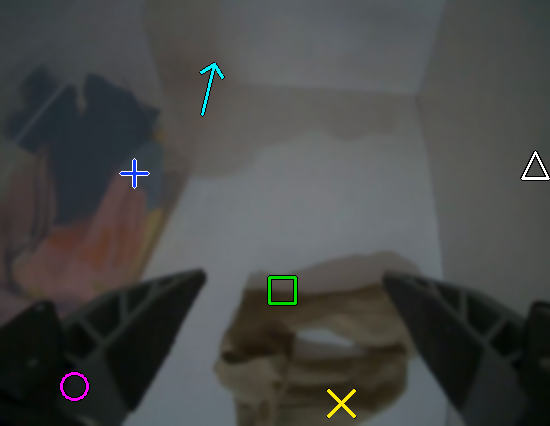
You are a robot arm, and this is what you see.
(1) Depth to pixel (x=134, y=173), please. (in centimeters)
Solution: Approx. 25.4 centimetres
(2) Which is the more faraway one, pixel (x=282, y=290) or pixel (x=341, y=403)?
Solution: Pixel (x=282, y=290)
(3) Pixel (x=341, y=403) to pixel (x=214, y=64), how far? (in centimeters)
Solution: Approx. 48.6 centimetres
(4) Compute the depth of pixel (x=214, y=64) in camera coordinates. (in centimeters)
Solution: Approx. 42.4 centimetres
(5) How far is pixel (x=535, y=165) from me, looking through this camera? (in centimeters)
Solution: Approx. 13.4 centimetres
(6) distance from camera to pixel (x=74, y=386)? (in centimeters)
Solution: Approx. 4.9 centimetres
